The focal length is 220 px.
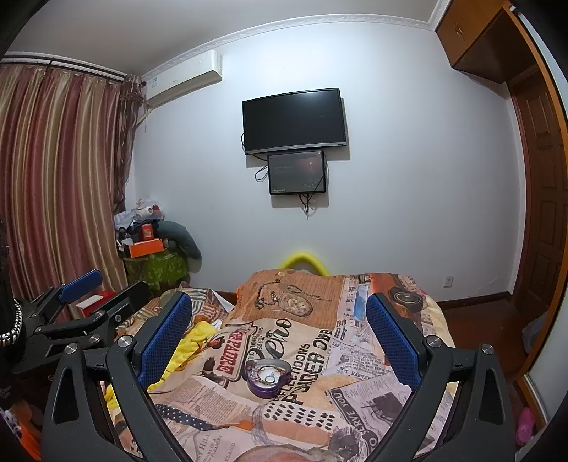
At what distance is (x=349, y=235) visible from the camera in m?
1.52

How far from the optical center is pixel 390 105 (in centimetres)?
124.5

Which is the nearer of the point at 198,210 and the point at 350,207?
the point at 350,207

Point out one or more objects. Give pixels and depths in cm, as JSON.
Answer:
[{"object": "yellow cloth", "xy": [199, 333], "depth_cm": 70.7}]

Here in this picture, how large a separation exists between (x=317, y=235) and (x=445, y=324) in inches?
43.98

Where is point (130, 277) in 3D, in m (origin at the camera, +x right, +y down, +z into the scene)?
(-1.291, 0.367, 1.594)

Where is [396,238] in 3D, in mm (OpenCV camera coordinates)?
(870, 25, 1433)

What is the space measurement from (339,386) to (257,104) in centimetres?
170.6

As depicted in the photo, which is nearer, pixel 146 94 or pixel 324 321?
pixel 324 321

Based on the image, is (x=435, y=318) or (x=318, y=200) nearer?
(x=435, y=318)

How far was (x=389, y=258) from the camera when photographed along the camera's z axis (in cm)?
147.3

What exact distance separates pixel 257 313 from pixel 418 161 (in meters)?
1.46

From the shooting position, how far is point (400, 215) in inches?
54.87

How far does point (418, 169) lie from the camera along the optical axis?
4.234 feet

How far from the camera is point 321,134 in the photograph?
1370mm

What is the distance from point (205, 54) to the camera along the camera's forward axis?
136.1 centimetres

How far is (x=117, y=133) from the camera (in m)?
1.61

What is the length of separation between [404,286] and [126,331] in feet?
4.12
